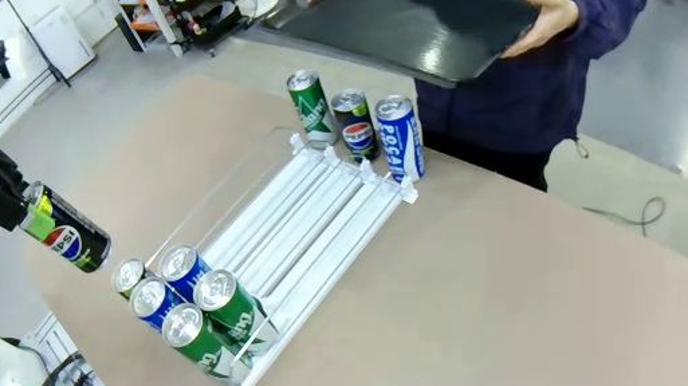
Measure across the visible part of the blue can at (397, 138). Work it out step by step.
Real size ≈ 5.2 cm
Opposite edges: (383, 142), (420, 134)
Size in the image = √((420 − 383)² + (142 − 134)²) = 38 px
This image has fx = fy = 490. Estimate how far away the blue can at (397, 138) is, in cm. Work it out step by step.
Distance = focal length × real size / size in the image = 490 × 5.2 / 38 = 67.1 cm
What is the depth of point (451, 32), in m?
0.572
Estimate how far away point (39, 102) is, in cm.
318.7
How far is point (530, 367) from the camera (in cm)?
53.6
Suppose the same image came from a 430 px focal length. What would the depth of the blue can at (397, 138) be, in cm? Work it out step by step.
Distance = focal length × real size / size in the image = 430 × 5.2 / 38 = 58.8 cm
